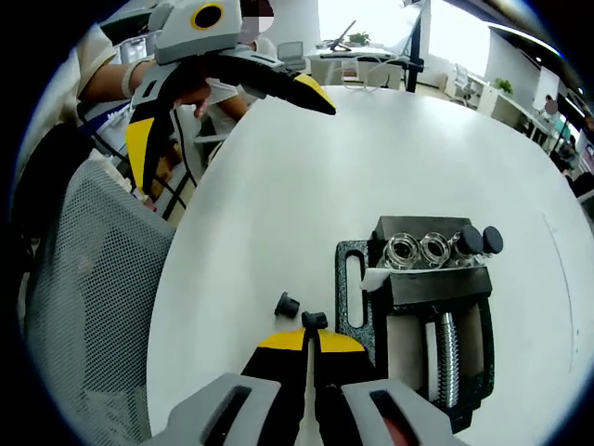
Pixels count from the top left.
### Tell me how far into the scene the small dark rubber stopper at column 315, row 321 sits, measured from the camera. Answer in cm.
12.3 centimetres.

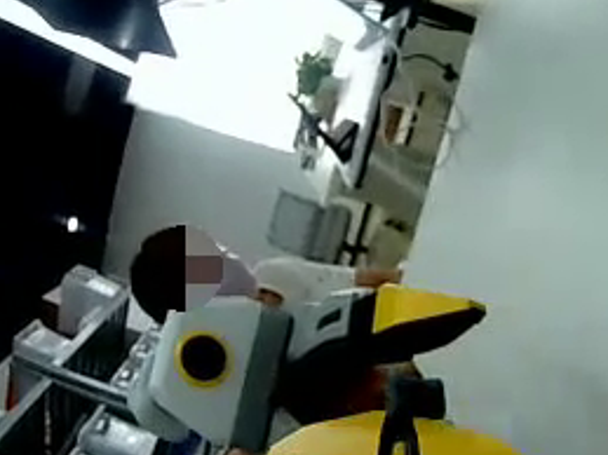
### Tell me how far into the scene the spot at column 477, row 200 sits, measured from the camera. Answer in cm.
49.2 centimetres.

